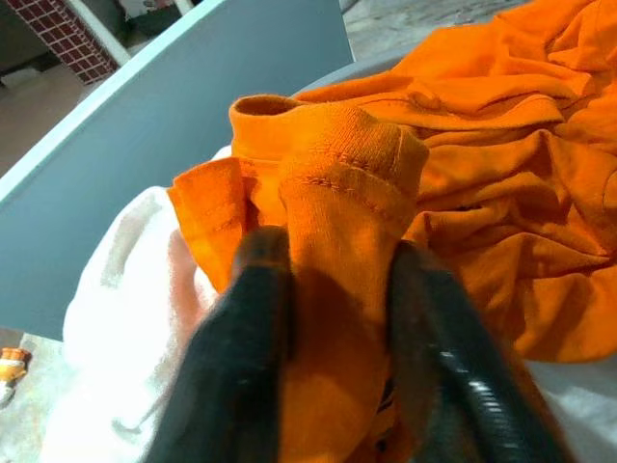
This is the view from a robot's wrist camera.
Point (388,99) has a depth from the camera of 6.5 in.
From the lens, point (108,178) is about 10.6 in away.
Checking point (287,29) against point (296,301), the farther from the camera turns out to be point (287,29).
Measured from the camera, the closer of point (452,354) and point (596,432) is point (452,354).
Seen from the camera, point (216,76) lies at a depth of 11.3 in.
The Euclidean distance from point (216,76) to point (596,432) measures 12.0 in.
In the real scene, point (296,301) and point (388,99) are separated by 4.6 in, point to point.
